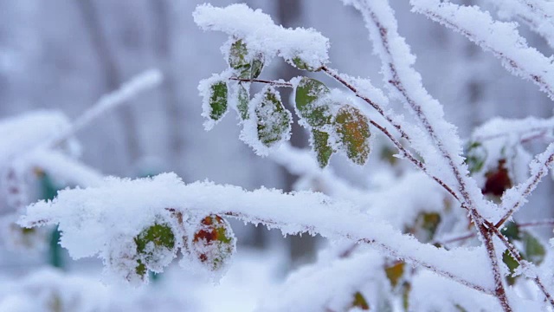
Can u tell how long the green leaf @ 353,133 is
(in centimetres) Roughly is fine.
3
